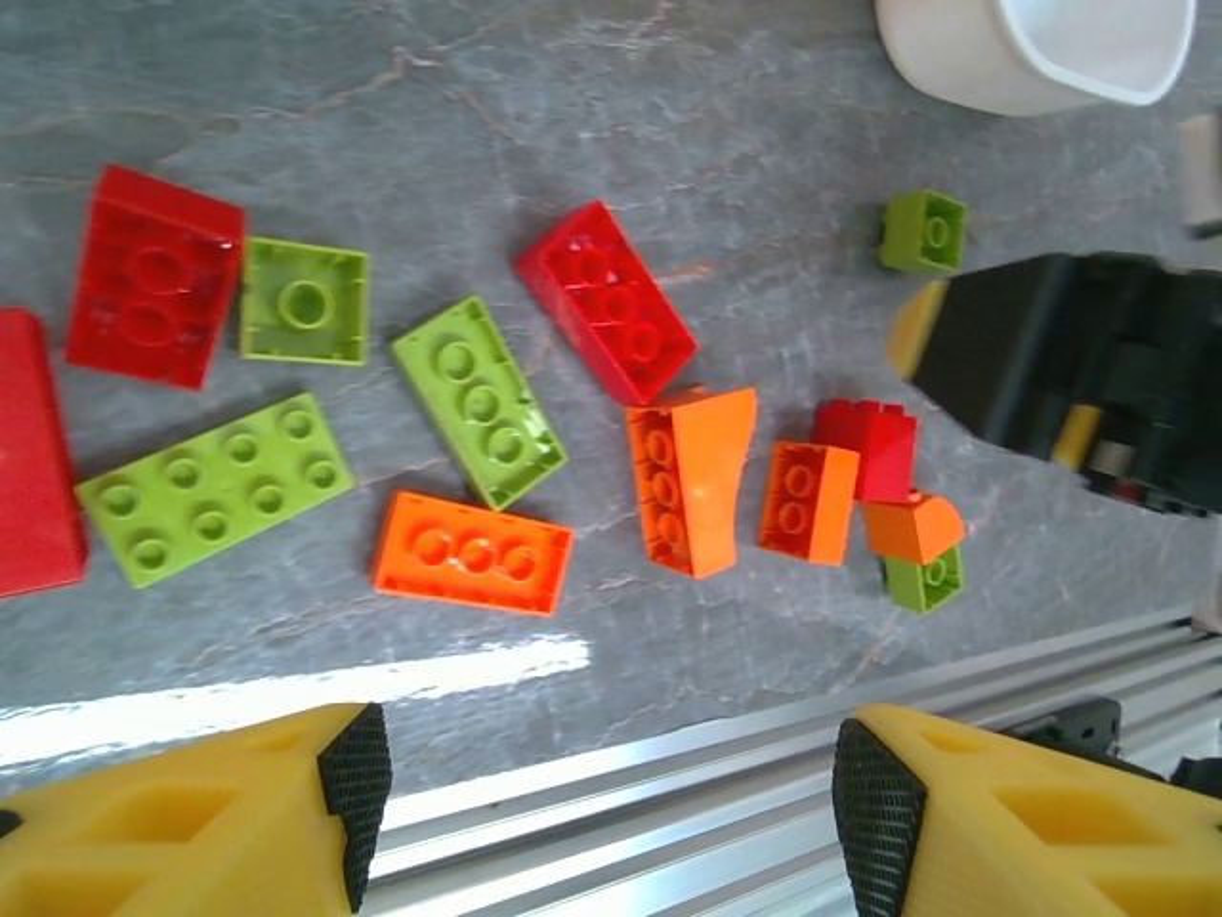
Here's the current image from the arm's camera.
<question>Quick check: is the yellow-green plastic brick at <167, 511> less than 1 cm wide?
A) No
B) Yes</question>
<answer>A)</answer>
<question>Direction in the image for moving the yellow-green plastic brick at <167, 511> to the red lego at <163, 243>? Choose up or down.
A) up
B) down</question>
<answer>A)</answer>
